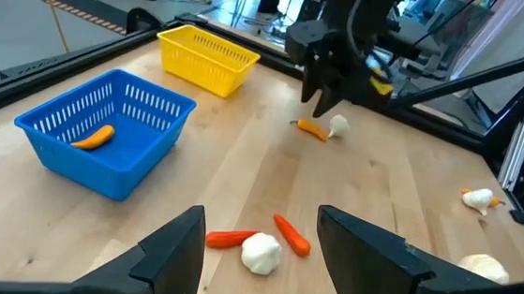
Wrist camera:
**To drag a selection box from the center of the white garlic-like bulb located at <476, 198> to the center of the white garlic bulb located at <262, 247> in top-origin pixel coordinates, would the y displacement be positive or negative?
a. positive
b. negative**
a

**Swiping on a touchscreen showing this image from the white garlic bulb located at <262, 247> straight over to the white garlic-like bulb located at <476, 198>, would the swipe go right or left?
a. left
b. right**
b

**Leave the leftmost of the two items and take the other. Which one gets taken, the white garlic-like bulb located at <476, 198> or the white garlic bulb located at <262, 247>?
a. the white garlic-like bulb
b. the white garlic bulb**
a

